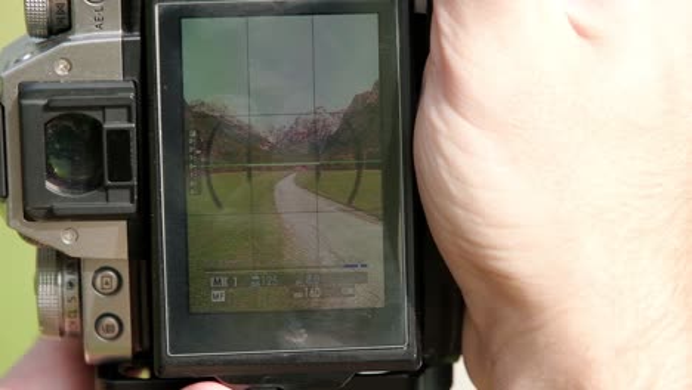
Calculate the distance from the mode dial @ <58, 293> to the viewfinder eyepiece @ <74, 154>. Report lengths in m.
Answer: 0.031 m.
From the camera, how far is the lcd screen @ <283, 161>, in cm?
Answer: 44.1 cm.
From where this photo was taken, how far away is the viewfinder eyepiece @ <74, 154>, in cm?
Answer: 44.3 cm.
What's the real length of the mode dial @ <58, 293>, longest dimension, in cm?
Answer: 1.9 cm.
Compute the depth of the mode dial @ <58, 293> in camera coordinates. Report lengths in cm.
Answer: 44.8 cm.
